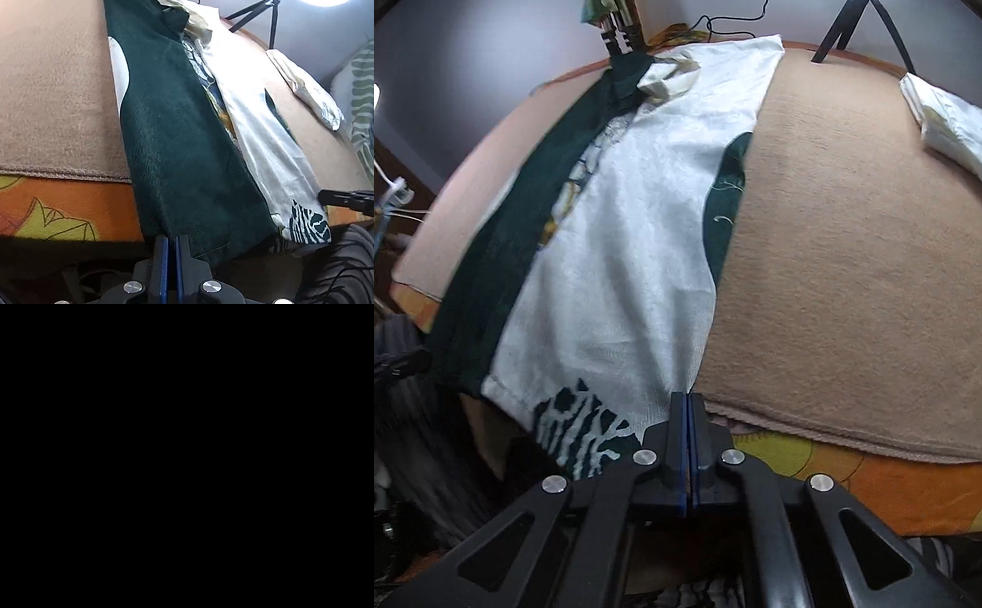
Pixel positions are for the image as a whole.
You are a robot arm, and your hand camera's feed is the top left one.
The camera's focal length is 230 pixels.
Is point [118, 226] nearer the camera than point [226, 229], or is it the reverse? Between point [226, 229] and point [118, 226], the nearer to the camera turns out to be point [118, 226].
Range to point [317, 27]? Roughly is fine. By my estimate, point [317, 27] is 66 centimetres from the camera.
Point [251, 194] vs point [233, 57]: is the first one nearer the camera? yes
Give me the range from the camera to point [77, 53]. Roughly is fine. Measured from the camera, point [77, 53] is 19 centimetres away.
Distance from camera to point [277, 132]: does it exceed 60 centimetres? no
distance point [118, 226] and point [317, 27]
Roughly is fine. The distance of point [118, 226] from point [317, 27] is about 90 centimetres.
